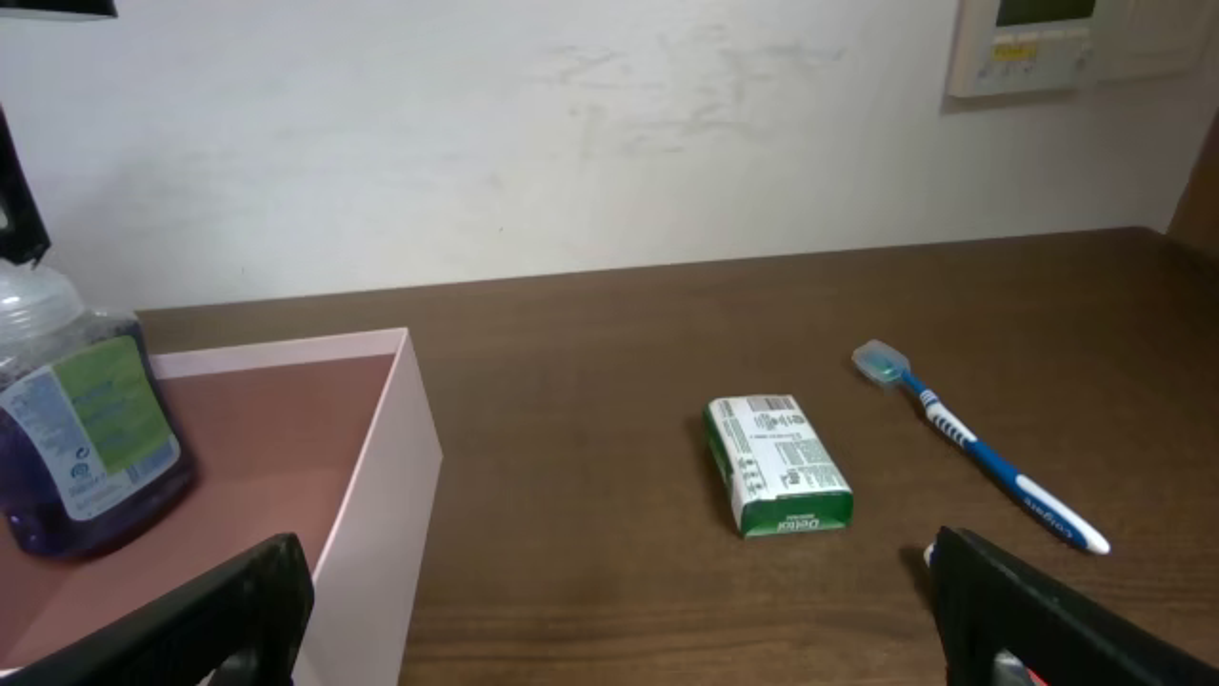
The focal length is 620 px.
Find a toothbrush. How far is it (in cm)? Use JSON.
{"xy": [882, 363], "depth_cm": 42.1}
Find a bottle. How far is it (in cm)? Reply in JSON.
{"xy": [96, 458], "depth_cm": 27.5}
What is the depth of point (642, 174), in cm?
58.8
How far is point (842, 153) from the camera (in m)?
0.59
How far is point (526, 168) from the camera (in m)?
0.58
